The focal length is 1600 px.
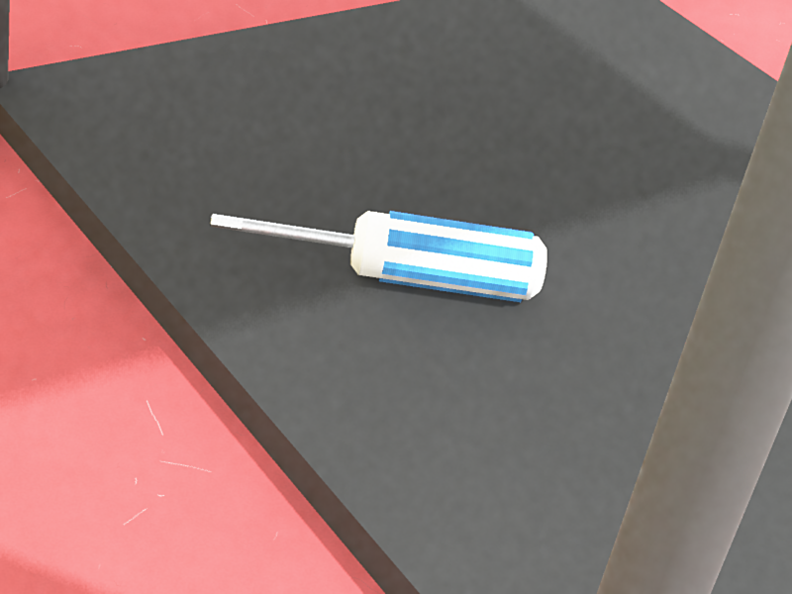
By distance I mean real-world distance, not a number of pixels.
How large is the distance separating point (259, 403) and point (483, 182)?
0.153 meters

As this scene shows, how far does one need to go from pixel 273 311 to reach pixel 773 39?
34.5cm

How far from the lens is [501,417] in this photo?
1.564 feet

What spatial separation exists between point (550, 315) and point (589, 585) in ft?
0.385

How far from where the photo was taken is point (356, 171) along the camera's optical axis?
570 millimetres

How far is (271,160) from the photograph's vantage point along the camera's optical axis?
0.566 m

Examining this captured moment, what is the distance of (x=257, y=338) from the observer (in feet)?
1.599

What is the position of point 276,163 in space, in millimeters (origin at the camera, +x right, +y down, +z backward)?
(-42, -47, -565)

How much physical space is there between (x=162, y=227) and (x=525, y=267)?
11.9 cm

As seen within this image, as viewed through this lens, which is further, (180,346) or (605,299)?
(605,299)

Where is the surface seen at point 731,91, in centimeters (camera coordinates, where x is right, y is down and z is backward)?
(13.9, -8.5, -66.5)

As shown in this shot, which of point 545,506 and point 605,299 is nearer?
point 545,506

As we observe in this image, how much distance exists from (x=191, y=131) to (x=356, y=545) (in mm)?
197

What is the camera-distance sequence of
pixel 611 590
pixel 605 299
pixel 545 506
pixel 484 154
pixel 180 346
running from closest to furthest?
pixel 611 590, pixel 545 506, pixel 180 346, pixel 605 299, pixel 484 154

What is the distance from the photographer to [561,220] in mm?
567

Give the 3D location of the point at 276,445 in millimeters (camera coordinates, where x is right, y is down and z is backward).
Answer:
(-34, 43, -460)

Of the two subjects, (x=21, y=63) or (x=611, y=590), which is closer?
(x=611, y=590)

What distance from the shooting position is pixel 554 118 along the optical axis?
2.045ft

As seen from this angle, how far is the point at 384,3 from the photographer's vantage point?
677 mm

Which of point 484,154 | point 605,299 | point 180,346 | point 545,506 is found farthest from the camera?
point 484,154

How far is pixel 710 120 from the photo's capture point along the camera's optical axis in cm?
64.3

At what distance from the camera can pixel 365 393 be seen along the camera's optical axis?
1.559 ft

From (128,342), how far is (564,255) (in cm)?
15.4
